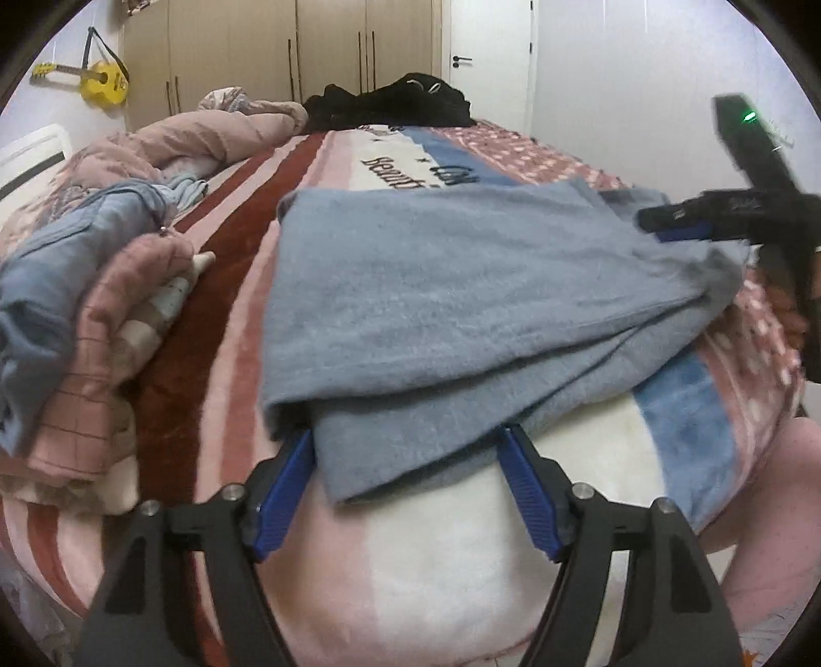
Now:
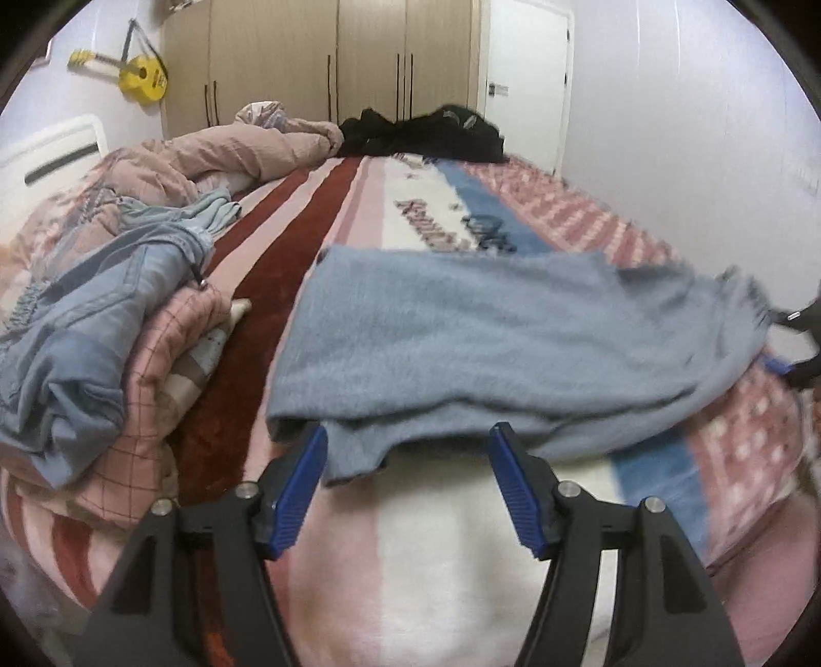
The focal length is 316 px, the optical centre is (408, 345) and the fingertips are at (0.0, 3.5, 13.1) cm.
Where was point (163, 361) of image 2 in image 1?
[117, 298]
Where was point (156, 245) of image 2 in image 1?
[116, 194]
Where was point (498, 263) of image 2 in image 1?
[485, 192]
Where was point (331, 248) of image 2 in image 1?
[302, 192]
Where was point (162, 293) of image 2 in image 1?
[120, 235]
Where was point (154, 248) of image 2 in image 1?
[113, 195]
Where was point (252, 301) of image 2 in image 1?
[217, 254]
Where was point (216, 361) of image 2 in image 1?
[177, 308]
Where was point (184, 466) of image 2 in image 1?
[142, 419]
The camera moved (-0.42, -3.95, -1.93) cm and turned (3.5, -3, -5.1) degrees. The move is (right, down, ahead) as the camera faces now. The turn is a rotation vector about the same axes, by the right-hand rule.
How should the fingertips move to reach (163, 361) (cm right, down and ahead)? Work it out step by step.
Match in image 1: (117, 298)
Lens distortion: too large to triangulate
Depth: about 13.8 cm
Right of the camera: about -13.8 cm
Down from the camera: about 0.9 cm
From the fingertips = (right, down, depth) - fingertips = (-13.8, 0.9, 13.8) - (0.0, 3.5, 13.1) = (-13.8, -2.6, 0.7) cm
Is that point where the fingertips would close? no
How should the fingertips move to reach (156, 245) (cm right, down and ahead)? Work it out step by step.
Match in image 1: (116, 194)
Lens distortion: too large to triangulate
Depth: about 15.2 cm
Right of the camera: about -16.8 cm
Down from the camera: about -6.7 cm
From the fingertips = (right, down, depth) - fingertips = (-16.8, -6.7, 15.2) - (0.0, 3.5, 13.1) = (-16.8, -10.2, 2.1) cm
Is that point where the fingertips would close? no
